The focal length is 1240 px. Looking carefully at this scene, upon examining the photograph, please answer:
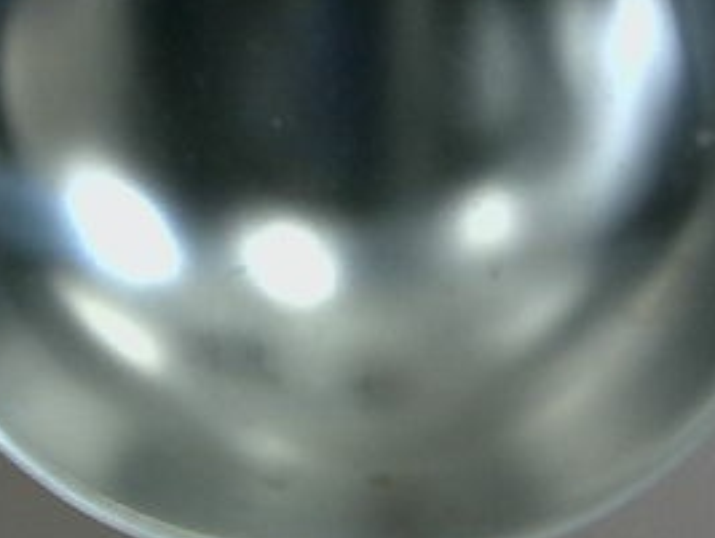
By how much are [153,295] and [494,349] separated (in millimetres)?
47

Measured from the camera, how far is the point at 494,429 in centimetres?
16.3

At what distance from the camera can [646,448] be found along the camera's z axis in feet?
0.606

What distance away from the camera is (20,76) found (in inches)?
6.75

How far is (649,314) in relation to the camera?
0.595ft

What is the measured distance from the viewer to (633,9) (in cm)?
17.9

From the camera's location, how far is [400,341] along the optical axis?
6.74 inches

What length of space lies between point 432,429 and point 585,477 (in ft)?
0.071

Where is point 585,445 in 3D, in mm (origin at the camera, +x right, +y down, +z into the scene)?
(29, 23, 169)

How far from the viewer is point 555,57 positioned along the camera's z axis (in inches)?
7.14

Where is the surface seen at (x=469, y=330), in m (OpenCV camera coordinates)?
(0.015, 0.008, 0.174)

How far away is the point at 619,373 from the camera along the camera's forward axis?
17.5cm

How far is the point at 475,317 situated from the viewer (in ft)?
0.574

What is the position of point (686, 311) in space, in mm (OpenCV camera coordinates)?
(47, 6, 187)
